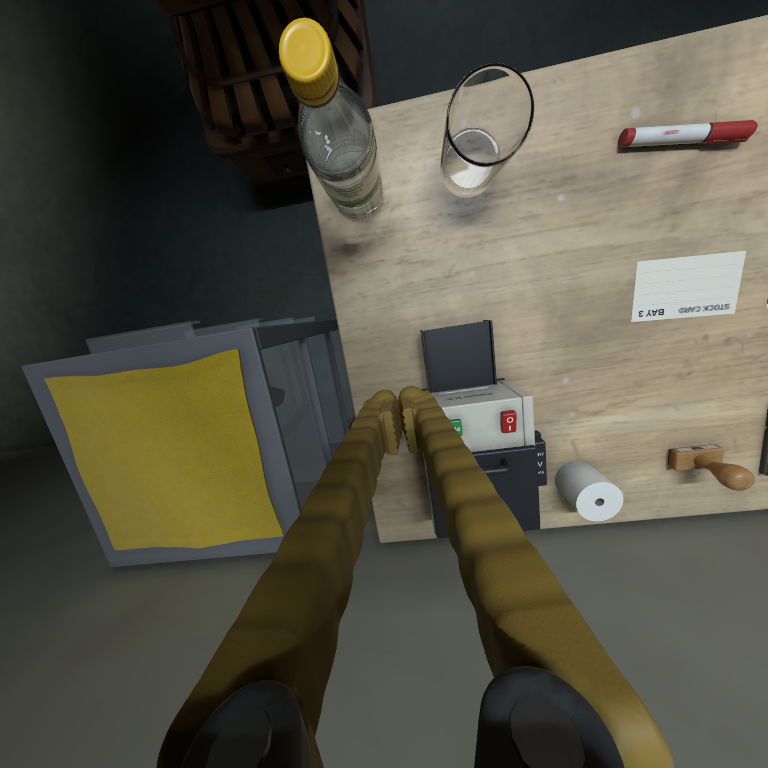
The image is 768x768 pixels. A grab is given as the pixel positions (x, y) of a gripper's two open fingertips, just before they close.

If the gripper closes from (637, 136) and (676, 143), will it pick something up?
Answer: No

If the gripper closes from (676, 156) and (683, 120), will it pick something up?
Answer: Yes

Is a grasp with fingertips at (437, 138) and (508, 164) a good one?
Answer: Yes

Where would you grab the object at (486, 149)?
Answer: [[435, 147], [501, 180]]

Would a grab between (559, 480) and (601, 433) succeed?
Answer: No

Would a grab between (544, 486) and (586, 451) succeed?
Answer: No

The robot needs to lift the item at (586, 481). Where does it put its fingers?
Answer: [[562, 506], [609, 470]]

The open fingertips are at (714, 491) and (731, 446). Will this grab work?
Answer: Yes

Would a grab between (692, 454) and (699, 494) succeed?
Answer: No

